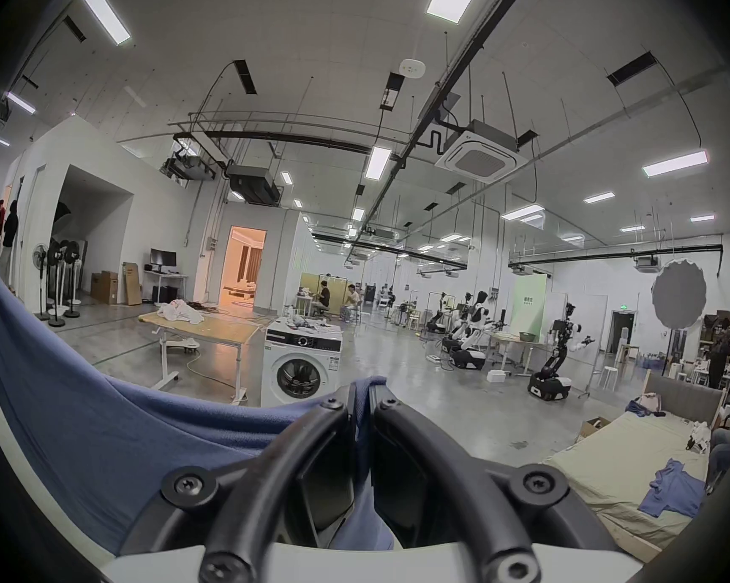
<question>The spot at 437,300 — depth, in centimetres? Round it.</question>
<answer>796 cm</answer>
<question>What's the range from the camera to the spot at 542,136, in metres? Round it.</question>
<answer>3.63 m</answer>
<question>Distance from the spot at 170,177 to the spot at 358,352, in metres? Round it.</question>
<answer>6.44 m</answer>
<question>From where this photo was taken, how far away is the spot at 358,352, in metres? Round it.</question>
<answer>4.58 m</answer>
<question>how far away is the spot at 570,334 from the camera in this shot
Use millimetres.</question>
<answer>2851 mm</answer>
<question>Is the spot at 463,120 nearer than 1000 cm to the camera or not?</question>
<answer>yes</answer>
